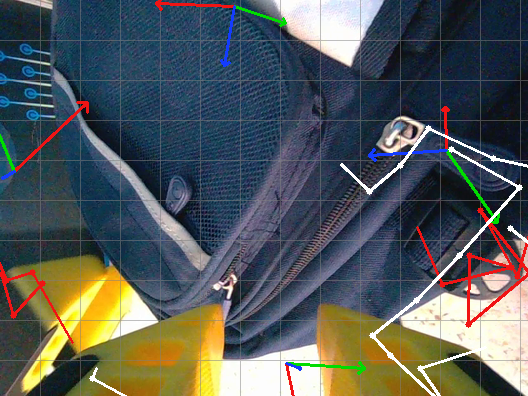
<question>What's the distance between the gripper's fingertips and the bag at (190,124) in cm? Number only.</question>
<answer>8.1</answer>
